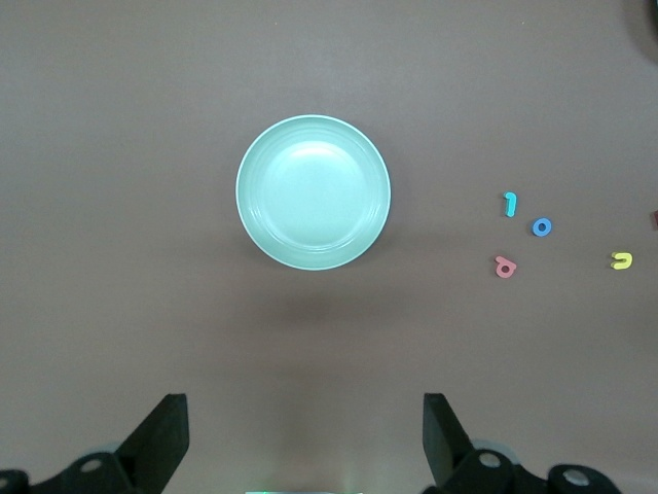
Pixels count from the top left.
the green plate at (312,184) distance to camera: 52.6 centimeters.
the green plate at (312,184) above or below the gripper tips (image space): Above.
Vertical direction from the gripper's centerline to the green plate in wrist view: Up.
